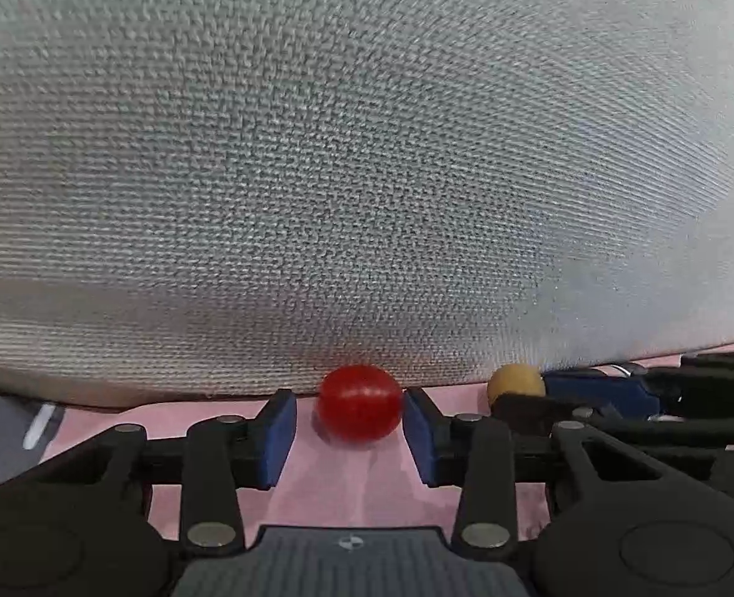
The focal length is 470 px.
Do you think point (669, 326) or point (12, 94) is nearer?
point (12, 94)

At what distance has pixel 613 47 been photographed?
0.380 ft

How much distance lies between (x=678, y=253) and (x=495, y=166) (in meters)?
0.130

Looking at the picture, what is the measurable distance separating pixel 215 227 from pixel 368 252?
0.045 metres

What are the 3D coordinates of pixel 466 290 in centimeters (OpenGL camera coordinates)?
(3.5, 0.3, -15.9)

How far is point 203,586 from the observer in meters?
0.049

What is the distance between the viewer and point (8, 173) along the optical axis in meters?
0.088

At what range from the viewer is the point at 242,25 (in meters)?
0.088

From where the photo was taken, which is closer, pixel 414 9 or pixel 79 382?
pixel 414 9

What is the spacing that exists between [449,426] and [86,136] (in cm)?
11.2

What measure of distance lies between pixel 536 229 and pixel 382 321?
6.1 cm

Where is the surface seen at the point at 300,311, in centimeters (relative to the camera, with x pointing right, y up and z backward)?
(-2.1, -0.4, -14.4)

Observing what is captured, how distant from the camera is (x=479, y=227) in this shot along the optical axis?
5.63 inches

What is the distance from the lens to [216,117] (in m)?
0.099

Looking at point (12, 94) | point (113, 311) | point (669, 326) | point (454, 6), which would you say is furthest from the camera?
point (669, 326)

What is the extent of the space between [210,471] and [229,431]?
1.8 centimetres

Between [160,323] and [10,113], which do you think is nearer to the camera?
[10,113]

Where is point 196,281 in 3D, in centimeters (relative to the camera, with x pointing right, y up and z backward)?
(-4.8, 0.4, -12.6)

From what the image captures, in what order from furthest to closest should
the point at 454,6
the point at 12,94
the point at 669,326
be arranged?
the point at 669,326 → the point at 454,6 → the point at 12,94

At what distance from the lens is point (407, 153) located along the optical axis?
120 millimetres

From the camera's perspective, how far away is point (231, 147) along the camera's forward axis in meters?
0.105

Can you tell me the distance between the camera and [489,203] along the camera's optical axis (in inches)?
5.44
